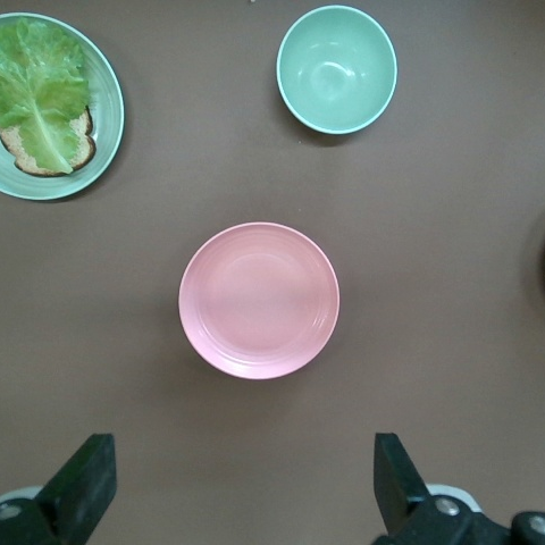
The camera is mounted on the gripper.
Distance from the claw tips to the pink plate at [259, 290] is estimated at 40.3 cm.
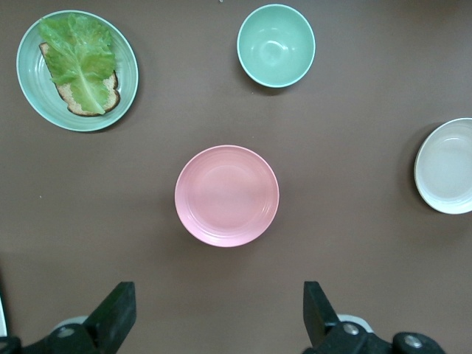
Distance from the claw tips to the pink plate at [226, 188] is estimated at 40.3 cm.
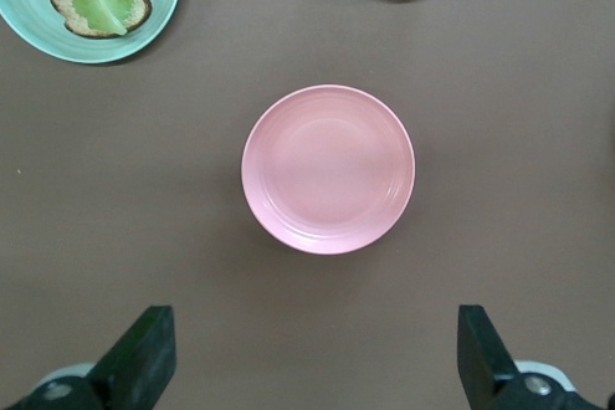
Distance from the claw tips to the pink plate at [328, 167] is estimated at 41.1 cm.
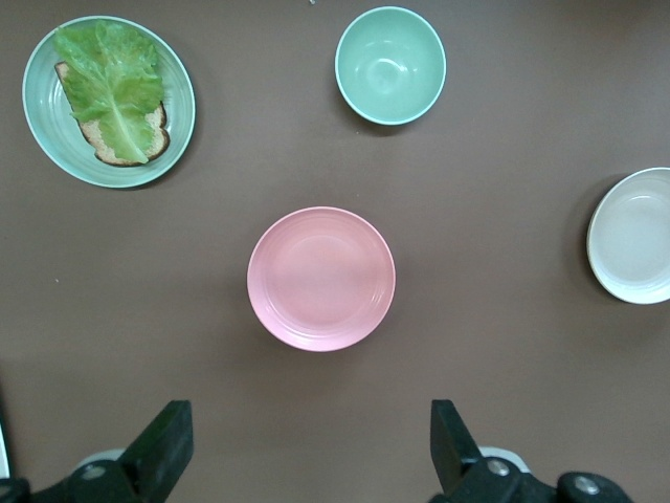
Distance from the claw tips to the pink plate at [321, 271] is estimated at 40.4 cm.
